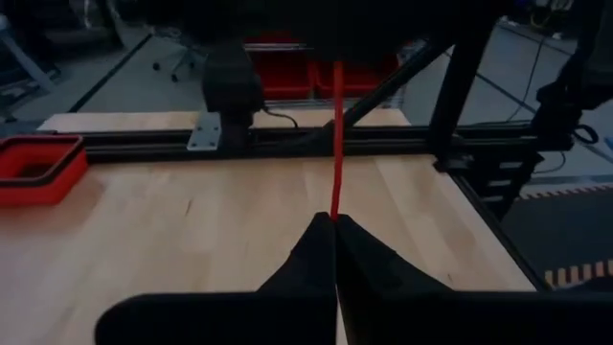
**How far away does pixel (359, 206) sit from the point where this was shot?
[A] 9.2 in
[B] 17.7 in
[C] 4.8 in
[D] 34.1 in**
[B] 17.7 in

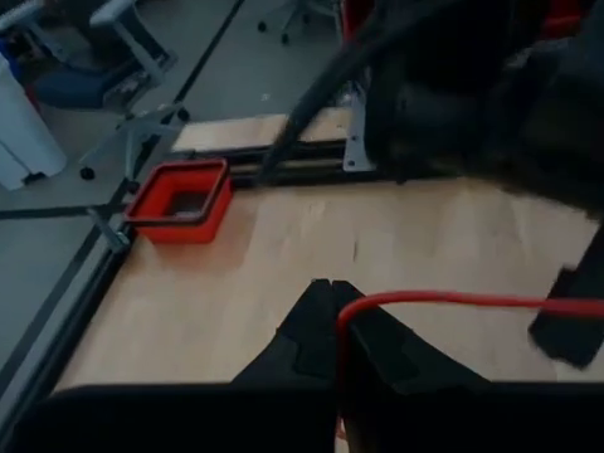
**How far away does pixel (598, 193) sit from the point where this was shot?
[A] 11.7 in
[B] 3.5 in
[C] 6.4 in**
[C] 6.4 in

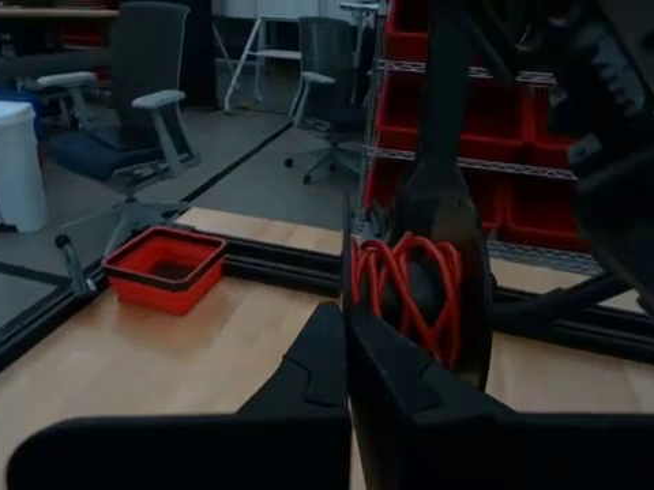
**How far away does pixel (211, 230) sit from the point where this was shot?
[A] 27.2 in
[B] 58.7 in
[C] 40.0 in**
[A] 27.2 in

